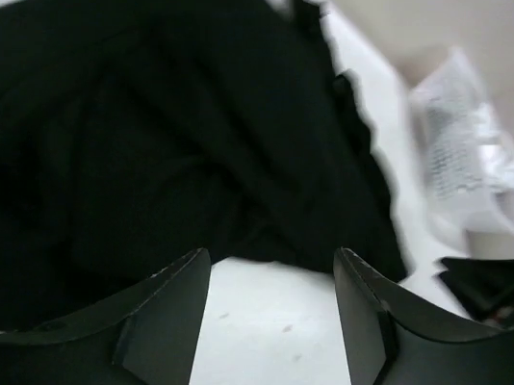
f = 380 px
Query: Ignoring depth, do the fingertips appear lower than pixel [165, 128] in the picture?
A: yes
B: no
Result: A
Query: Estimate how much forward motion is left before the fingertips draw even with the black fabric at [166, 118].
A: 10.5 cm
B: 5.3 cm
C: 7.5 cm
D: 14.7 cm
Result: D
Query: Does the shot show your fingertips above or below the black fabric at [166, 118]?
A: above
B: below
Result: B
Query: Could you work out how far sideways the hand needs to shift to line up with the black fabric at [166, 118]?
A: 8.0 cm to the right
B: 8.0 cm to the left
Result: B
